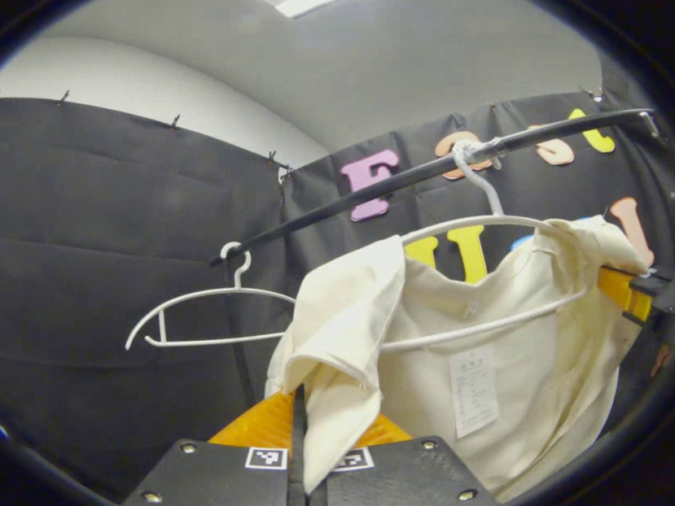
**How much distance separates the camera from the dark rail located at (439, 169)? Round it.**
25 cm

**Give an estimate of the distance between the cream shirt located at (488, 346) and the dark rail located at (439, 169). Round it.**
20 cm

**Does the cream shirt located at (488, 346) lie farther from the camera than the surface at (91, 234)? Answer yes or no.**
no

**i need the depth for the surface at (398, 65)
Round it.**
167 cm

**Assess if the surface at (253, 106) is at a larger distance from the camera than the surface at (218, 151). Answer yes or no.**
yes

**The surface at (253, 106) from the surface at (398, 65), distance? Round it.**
137 cm

